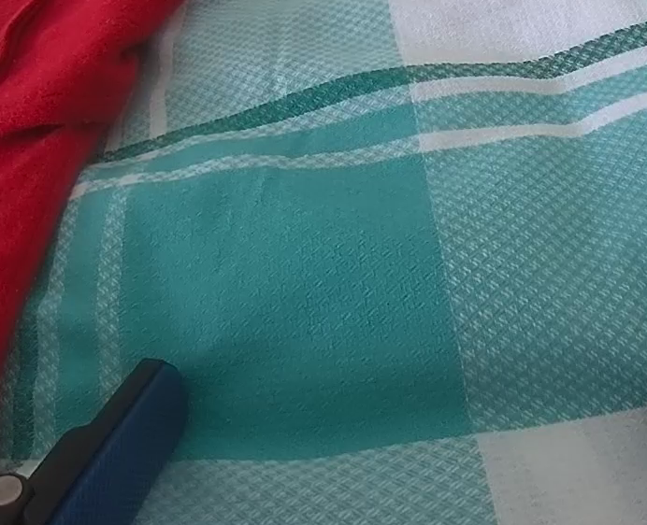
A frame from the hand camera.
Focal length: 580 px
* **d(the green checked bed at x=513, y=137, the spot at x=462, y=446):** 0.072 metres
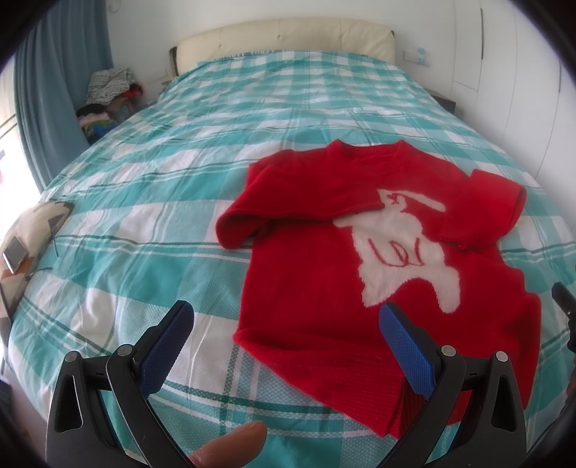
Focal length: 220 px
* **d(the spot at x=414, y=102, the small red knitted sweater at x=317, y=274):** 0.942 metres
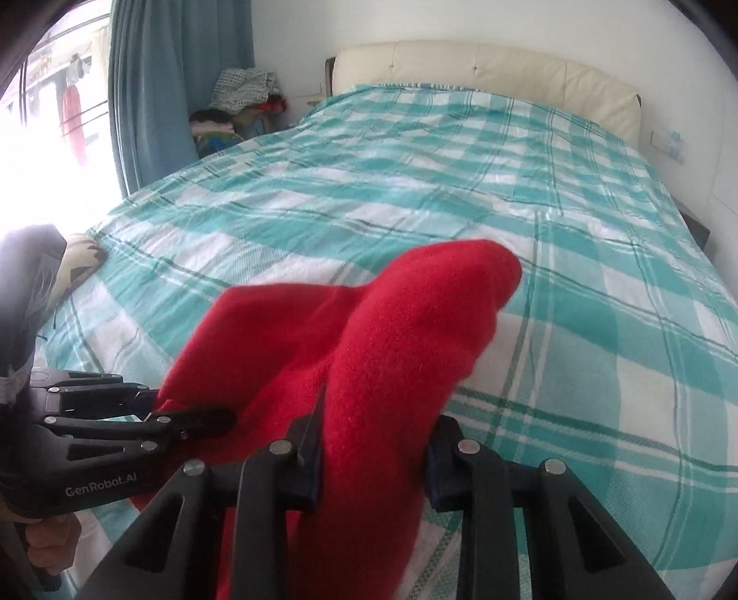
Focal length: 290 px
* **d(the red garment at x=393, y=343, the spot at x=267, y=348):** 0.094 metres
